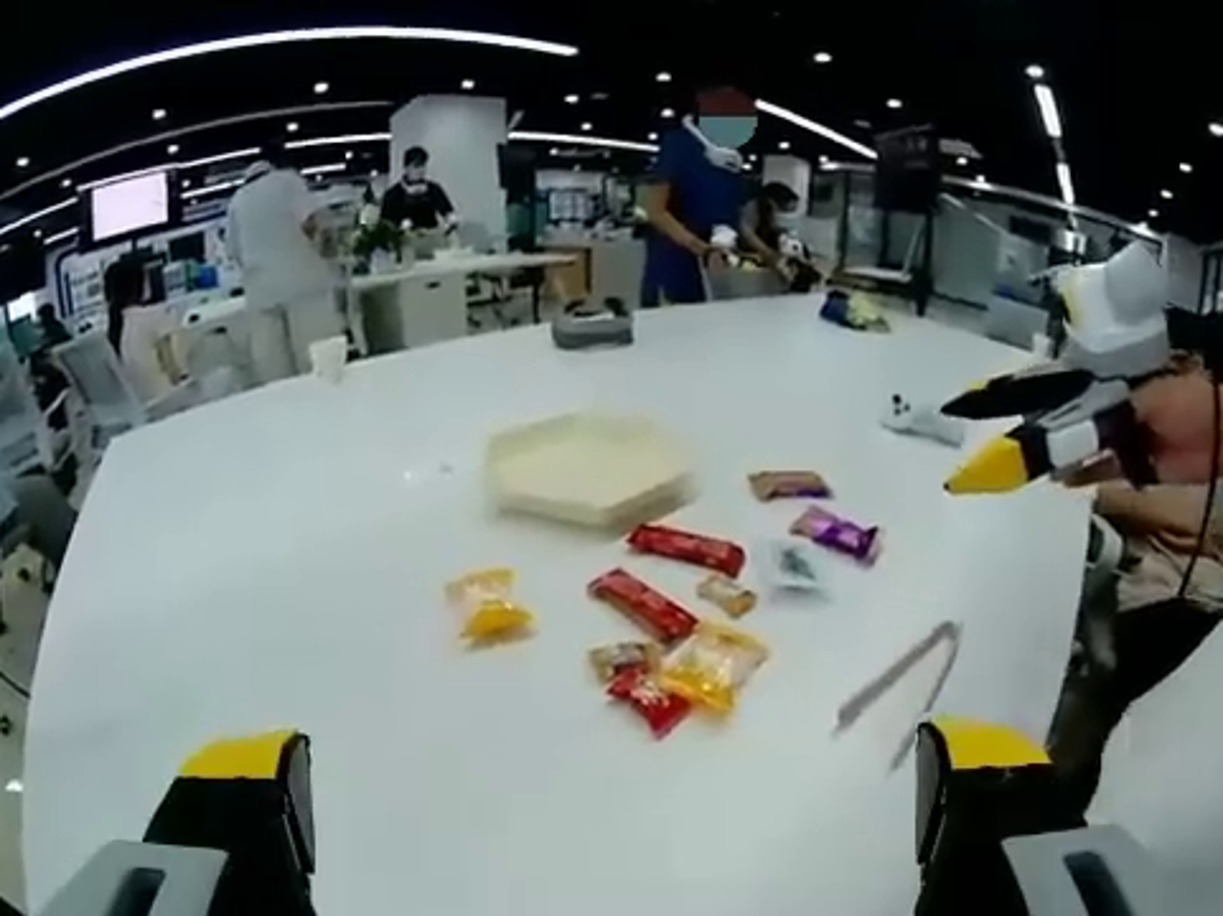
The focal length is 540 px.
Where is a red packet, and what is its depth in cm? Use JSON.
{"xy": [718, 555], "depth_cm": 42.2}
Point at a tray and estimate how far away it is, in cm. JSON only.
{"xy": [593, 469], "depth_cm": 56.9}
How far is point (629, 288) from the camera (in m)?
4.68
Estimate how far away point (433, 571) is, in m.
0.42
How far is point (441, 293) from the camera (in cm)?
277.0
